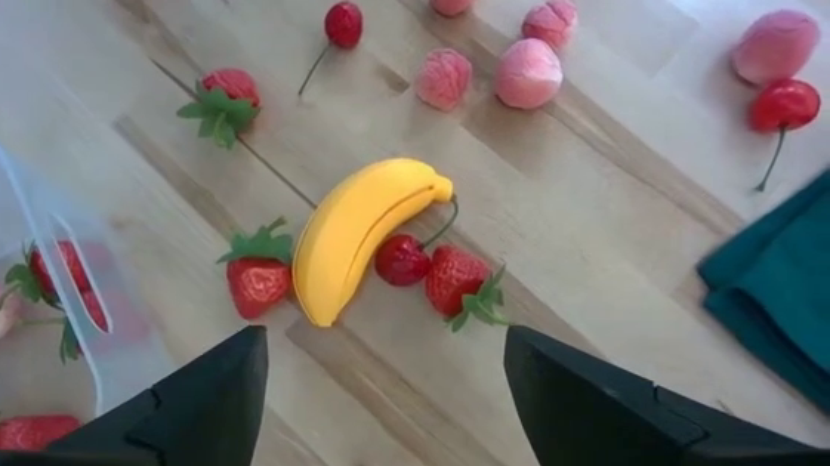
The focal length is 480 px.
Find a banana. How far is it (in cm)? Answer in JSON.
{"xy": [380, 197], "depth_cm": 22.4}
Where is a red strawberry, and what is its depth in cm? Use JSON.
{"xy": [22, 434], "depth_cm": 21.5}
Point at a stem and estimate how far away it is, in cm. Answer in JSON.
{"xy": [762, 184], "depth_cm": 23.9}
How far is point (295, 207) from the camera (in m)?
0.26
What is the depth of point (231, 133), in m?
0.26
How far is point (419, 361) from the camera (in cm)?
23.9
